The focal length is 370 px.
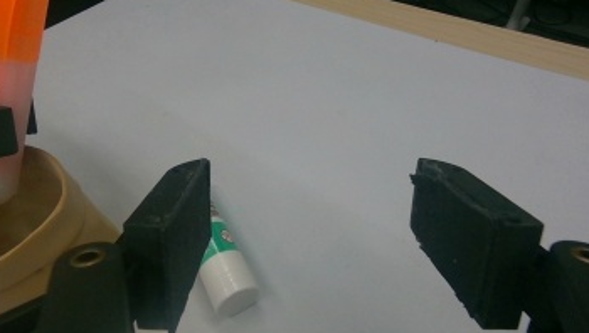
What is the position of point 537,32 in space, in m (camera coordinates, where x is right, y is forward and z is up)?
(0.955, 1.464, 0.527)

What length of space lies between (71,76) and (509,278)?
0.410 metres

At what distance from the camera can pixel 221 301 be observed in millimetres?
184

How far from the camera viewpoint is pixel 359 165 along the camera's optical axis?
0.877ft

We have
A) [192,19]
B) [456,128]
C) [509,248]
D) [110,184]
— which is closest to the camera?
[509,248]

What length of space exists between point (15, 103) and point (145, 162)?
0.412 feet

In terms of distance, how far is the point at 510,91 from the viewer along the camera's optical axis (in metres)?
0.312

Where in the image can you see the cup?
[24,231]

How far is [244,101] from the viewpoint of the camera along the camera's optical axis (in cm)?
32.1

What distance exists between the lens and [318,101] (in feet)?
1.036

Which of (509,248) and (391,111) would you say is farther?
(391,111)

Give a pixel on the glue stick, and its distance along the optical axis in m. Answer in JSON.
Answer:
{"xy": [224, 264], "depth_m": 0.194}

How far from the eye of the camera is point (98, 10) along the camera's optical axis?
0.449 metres

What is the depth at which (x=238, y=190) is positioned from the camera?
257 mm

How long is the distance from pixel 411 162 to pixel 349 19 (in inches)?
8.38

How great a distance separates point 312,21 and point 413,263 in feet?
0.961

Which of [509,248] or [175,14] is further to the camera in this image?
[175,14]

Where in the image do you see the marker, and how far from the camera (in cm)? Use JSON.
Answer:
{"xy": [2, 79], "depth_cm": 14.9}

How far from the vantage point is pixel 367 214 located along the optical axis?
9.47 inches

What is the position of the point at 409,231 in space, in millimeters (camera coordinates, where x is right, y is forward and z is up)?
(72, 231, -40)
